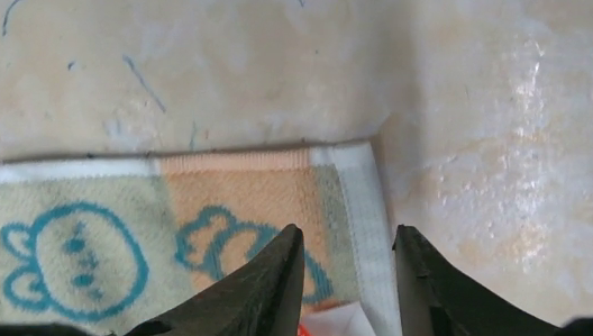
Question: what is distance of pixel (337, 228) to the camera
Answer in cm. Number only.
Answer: 18.8

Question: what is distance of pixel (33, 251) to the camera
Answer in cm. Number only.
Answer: 22.4

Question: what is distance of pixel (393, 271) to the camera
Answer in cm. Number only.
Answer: 18.8

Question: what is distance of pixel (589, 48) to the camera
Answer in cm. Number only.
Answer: 14.8

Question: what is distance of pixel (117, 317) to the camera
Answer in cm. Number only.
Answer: 22.5

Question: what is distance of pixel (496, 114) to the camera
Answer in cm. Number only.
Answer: 16.2

